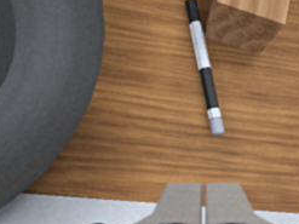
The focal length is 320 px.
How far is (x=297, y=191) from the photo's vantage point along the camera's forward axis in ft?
0.669

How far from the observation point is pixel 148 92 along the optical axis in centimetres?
22.0

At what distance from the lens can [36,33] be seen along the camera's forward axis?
22.0cm

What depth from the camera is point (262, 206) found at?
20.1 centimetres

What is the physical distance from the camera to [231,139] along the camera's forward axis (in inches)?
8.38

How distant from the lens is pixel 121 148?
8.29 inches

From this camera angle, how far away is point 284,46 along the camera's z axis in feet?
0.759

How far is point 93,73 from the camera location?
0.201 meters
